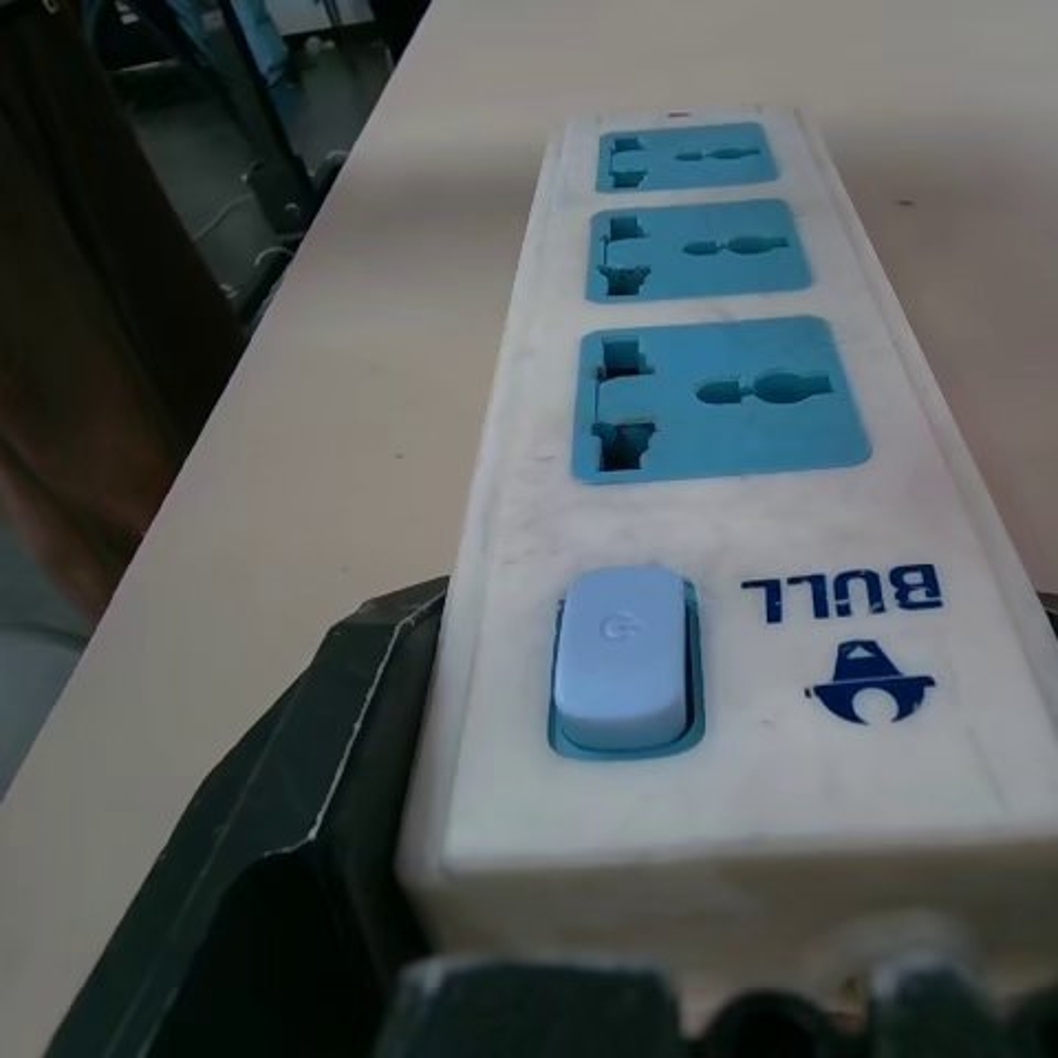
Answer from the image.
**Question:** Estimate the blue switch @ 618,671's real width, not how big it looks in the image.
**Answer:** About 1.0 cm

